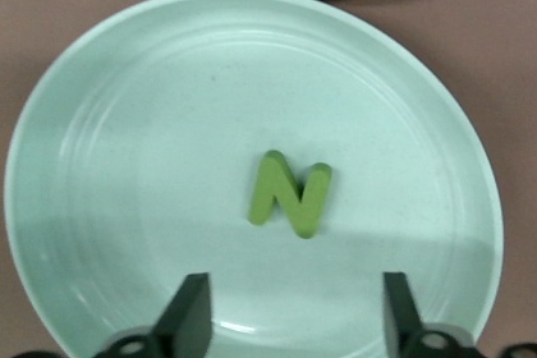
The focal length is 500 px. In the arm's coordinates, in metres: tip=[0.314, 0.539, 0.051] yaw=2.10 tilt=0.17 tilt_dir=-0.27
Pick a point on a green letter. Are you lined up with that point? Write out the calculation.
Green letter: pixel (276, 184)
Going straight down, the gripper lands at: (313, 237)
Error right in the image ~ -0.013 m
Error up in the image ~ 0.023 m
Image right, in the arm's axes = (cos(yaw), sin(yaw)) = (cos(2.10), sin(2.10)) = (-0.505, 0.863)
Image up, in the arm's axes = (-sin(yaw), cos(yaw)) = (-0.863, -0.505)
Move = error right * image right + error up * image up = -0.013 * (-0.505, 0.863) + 0.023 * (-0.863, -0.505) = (-0.013, -0.023) m
Goal = tip + move = (0.314, 0.539) + (-0.013, -0.023) = (0.301, 0.516) m
Distance to move = sqrt((-0.013)**2 + (-0.023)**2) = 0.026 m
Lined up (within 0.02 m)? 0.026 >= 0.02, so no
